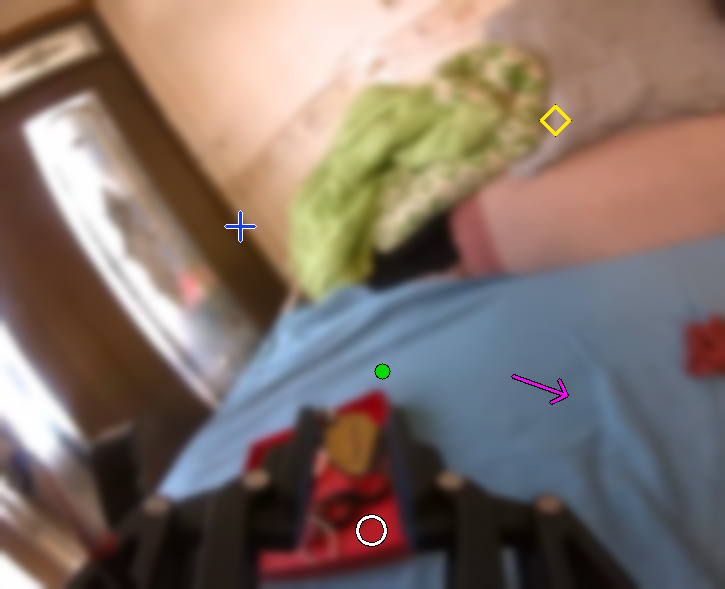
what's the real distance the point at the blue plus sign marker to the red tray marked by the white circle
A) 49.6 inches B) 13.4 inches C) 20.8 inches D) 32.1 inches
A
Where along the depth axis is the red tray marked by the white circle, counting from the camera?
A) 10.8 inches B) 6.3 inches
A
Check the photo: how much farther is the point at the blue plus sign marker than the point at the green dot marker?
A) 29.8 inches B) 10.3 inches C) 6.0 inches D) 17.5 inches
A
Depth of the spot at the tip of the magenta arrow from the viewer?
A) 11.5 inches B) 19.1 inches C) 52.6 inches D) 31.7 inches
A
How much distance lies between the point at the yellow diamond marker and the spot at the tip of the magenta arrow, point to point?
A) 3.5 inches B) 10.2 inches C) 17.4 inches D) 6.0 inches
C
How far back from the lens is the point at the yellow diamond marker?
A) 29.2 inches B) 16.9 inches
B
